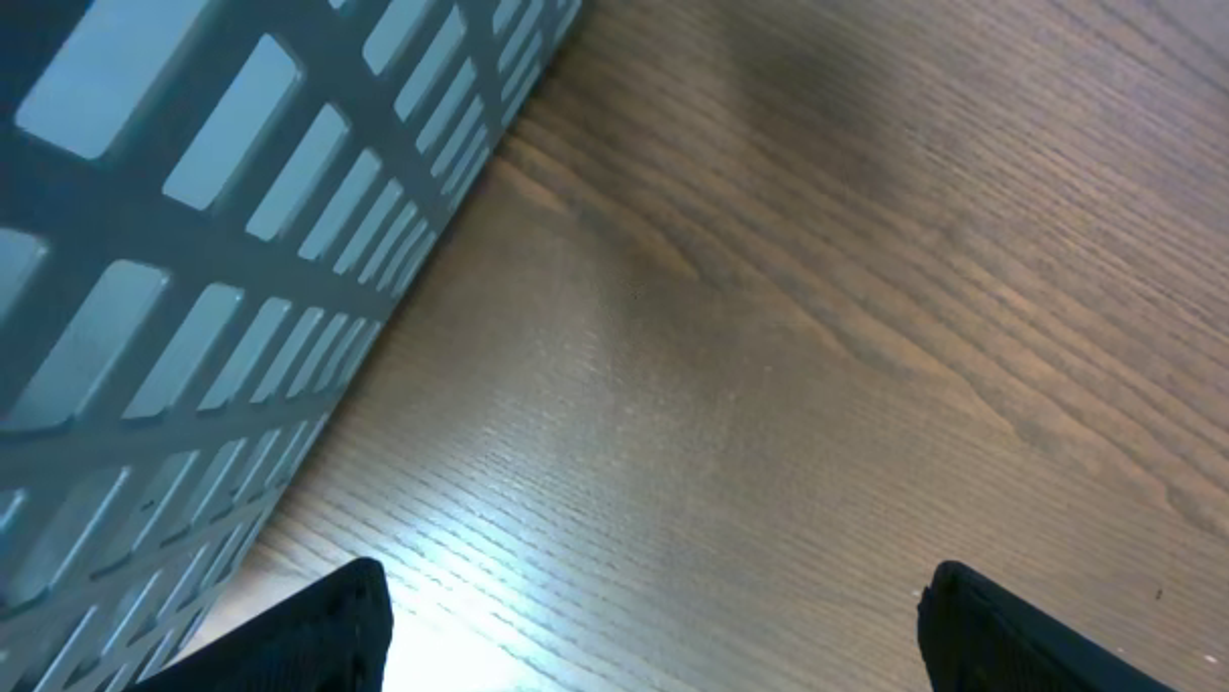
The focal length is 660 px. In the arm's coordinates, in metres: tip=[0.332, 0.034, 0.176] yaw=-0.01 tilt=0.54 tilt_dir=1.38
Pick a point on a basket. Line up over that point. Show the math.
Basket: pixel (203, 245)
Going straight down, the gripper lands at: (600, 476)
Error right in the picture ≈ -0.069 m
Error up in the picture ≈ 0.051 m
Picture right, in the arm's axes = (cos(yaw), sin(yaw)) = (cos(-0.01), sin(-0.01)) = (1.000, -0.010)
Picture up, in the arm's axes = (-sin(yaw), cos(yaw)) = (0.010, 1.000)
Move = error right × picture right + error up × picture up = -0.069 × (1.000, -0.010) + 0.051 × (0.010, 1.000) = (-0.068, 0.052) m
New position = tip + move = (0.332, 0.034) + (-0.068, 0.052) = (0.264, 0.086) m
Distance to move = √((-0.068)² + 0.052²) = 0.086 m
Lined up already (within 0.02 m)? 0.086 ≥ 0.02, so no
